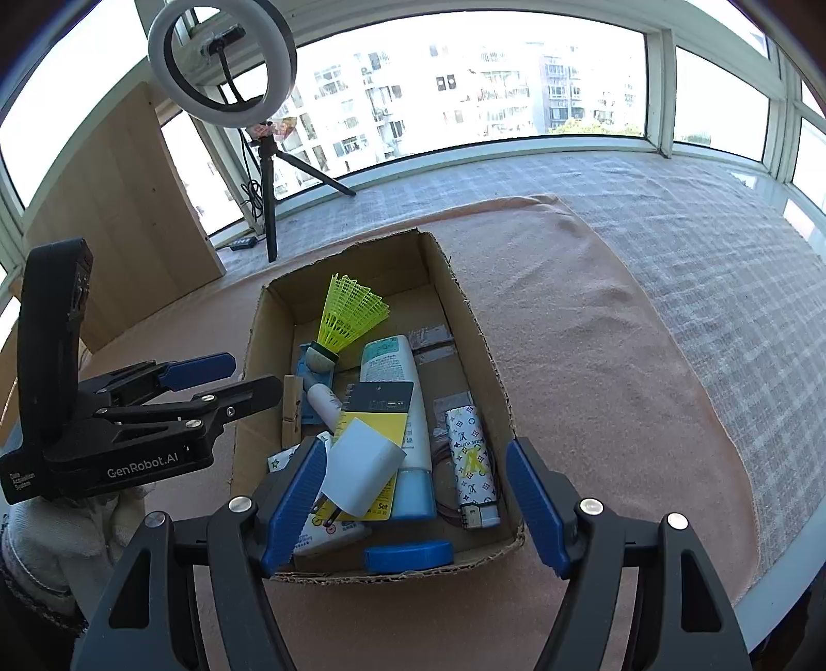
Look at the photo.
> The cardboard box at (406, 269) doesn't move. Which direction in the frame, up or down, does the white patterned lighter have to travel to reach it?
up
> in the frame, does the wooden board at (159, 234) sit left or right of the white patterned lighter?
left
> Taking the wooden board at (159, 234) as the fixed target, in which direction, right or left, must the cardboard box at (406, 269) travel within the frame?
left
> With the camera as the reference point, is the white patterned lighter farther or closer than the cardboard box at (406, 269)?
closer
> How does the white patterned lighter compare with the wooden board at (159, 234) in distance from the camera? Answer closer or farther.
closer
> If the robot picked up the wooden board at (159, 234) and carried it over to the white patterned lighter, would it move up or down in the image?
down
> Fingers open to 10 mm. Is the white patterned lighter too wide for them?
yes
